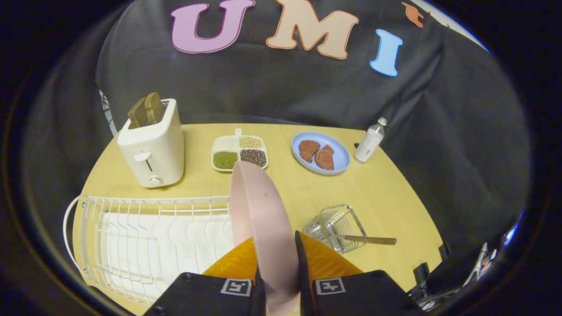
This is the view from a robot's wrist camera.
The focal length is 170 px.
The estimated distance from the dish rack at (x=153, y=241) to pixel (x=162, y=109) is 0.345 m.
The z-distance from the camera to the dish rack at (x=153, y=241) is 0.237 m.
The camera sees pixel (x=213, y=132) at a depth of 0.591 m.
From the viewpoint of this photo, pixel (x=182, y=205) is 0.326 m away.
